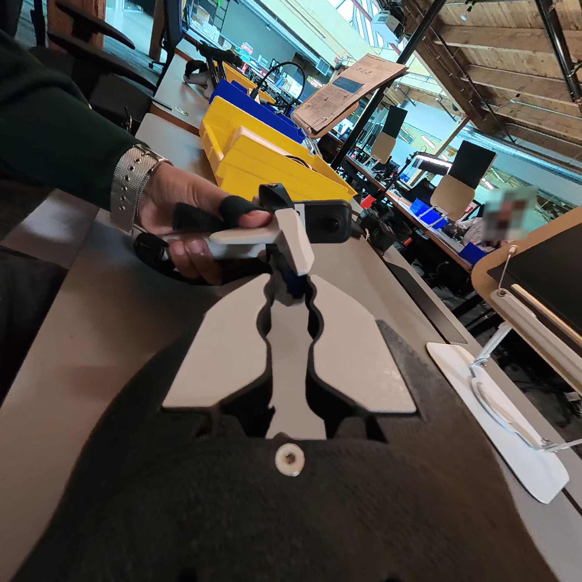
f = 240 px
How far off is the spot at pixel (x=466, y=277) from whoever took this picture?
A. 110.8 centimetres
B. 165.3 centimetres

B

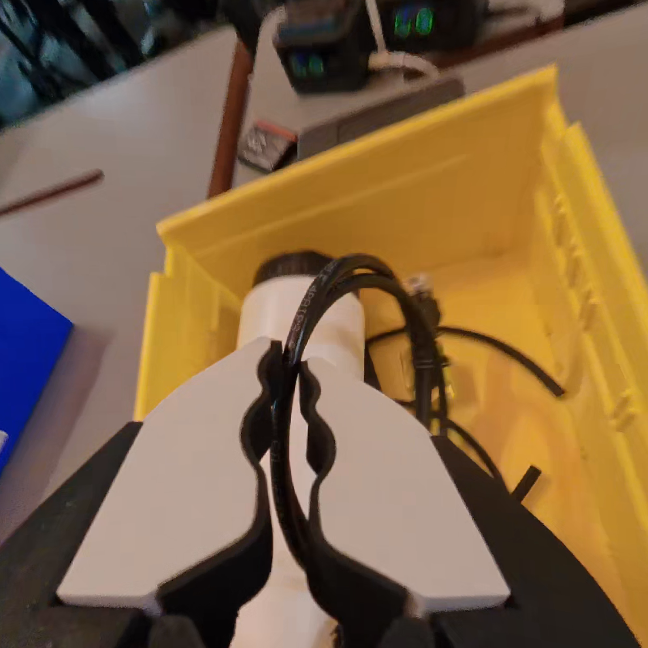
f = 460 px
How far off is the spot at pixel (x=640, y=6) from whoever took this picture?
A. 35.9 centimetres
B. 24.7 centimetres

A

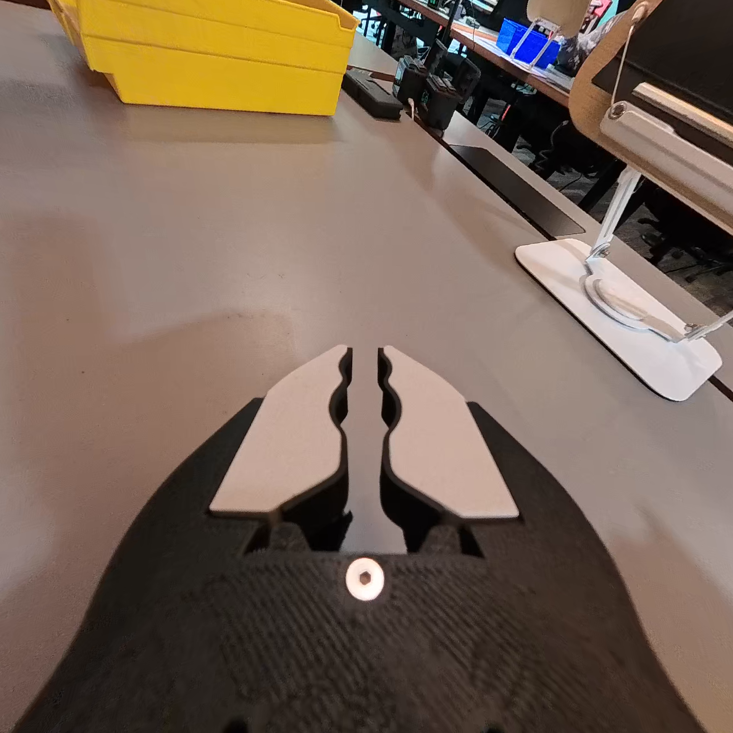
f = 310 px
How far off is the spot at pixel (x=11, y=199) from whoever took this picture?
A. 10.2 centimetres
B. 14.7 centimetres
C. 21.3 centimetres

C

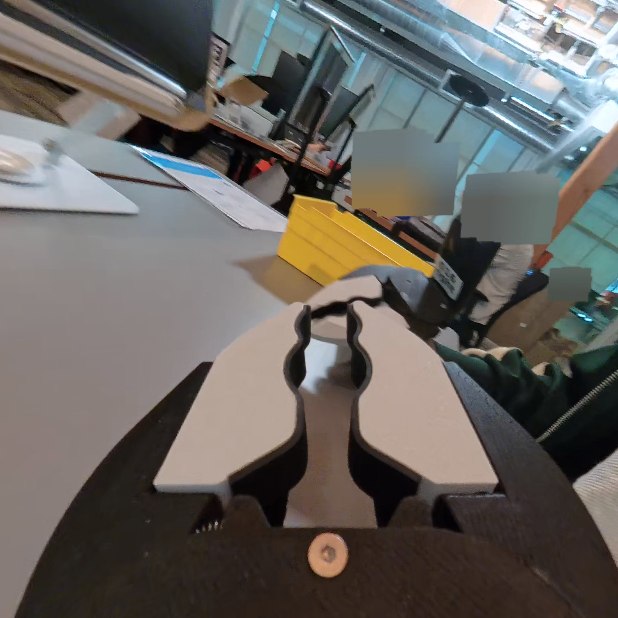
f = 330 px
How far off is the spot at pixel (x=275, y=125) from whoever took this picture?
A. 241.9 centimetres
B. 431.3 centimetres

B

